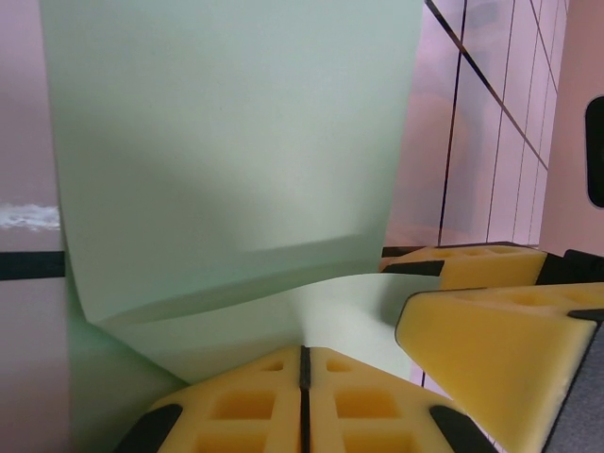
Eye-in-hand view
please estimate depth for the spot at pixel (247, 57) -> Approximately 7.9 centimetres
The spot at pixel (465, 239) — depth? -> Approximately 22.1 centimetres
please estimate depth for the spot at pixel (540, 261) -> Approximately 13.6 centimetres
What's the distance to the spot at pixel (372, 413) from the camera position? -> Approximately 7.2 centimetres
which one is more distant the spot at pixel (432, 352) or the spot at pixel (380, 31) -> The spot at pixel (380, 31)
